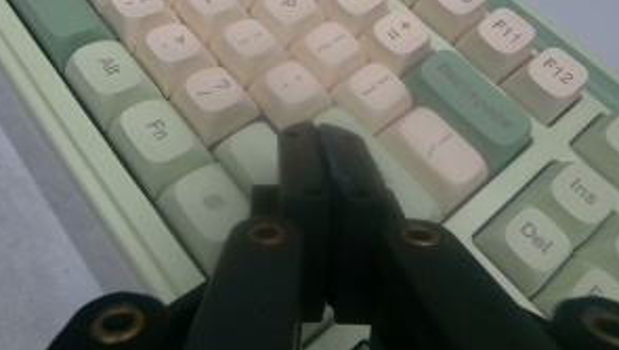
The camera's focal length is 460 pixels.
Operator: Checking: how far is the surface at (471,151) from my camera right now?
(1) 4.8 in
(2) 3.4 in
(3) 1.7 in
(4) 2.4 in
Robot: 1
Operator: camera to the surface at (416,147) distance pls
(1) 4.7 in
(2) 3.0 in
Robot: 1
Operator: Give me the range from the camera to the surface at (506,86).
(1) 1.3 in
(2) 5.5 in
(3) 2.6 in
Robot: 2
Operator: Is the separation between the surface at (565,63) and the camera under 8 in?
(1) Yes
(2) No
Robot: 1
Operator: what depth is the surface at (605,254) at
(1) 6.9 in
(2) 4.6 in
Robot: 2
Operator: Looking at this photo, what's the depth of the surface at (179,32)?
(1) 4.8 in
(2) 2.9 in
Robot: 1
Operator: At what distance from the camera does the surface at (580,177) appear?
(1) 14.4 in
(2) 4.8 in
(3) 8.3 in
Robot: 2
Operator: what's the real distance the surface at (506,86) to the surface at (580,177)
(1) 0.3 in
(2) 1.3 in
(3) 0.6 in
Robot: 2
